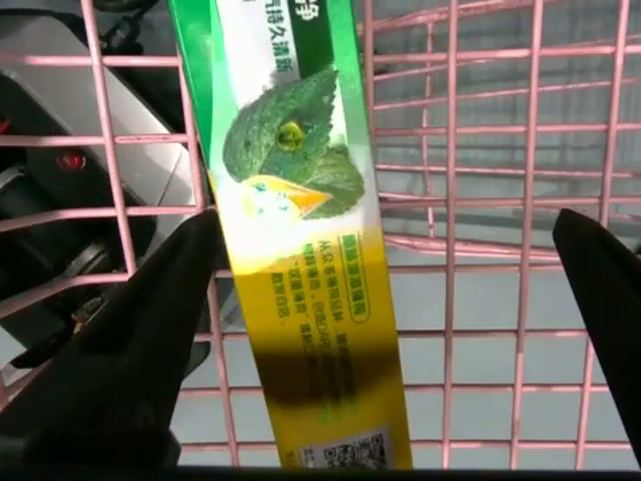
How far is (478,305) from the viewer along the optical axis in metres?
0.781

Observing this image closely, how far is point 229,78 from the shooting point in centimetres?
10.3

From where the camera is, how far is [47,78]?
0.576 m

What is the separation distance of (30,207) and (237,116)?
638mm

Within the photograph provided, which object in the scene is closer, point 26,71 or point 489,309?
point 26,71

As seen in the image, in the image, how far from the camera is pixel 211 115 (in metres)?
0.105

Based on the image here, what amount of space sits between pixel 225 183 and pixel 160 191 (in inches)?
20.43

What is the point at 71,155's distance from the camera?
0.614 metres

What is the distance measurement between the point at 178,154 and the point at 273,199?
505mm

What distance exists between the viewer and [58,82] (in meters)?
0.575

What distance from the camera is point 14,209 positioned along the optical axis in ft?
2.023

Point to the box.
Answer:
[306, 214]

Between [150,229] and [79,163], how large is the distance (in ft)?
0.438

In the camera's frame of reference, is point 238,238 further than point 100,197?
No

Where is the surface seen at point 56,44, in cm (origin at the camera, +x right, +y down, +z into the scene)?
(-31.1, -23.2, 53.5)

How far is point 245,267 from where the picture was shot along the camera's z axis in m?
0.111

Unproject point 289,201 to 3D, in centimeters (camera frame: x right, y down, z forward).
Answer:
(-0.8, -1.0, 10.9)

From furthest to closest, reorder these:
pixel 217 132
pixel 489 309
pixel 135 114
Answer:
pixel 489 309 > pixel 135 114 > pixel 217 132
